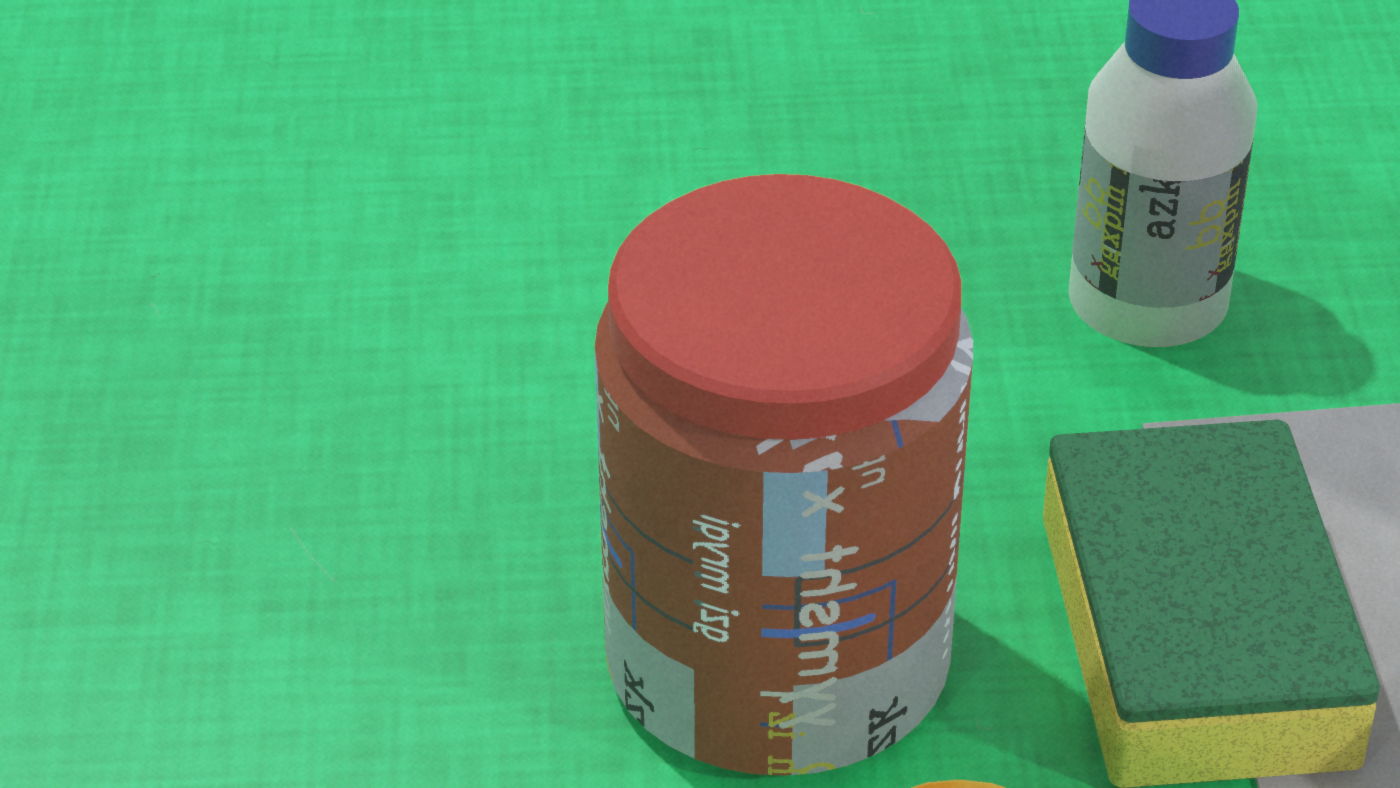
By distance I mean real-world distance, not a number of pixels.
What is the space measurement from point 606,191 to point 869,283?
247 millimetres

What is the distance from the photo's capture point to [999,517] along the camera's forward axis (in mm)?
838

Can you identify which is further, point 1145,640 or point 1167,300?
point 1167,300

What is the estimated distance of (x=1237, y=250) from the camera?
3.028 ft

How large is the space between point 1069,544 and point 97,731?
254 mm

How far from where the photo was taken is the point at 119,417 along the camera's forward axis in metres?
0.870

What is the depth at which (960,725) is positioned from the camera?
2.566ft

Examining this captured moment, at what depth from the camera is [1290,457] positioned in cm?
80.8

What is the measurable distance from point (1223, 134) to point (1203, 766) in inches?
7.29

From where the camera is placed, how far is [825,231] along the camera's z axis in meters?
0.725

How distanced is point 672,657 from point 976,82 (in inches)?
12.04

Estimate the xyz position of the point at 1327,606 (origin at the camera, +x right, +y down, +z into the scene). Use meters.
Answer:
(0.157, 0.053, 0.768)

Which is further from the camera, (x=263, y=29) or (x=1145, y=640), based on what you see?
(x=263, y=29)

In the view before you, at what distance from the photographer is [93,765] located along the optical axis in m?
0.773

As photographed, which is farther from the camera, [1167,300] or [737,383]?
[1167,300]

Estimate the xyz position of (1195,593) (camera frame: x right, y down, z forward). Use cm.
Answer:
(12.4, 5.0, 77.1)

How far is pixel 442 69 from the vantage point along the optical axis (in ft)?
3.257
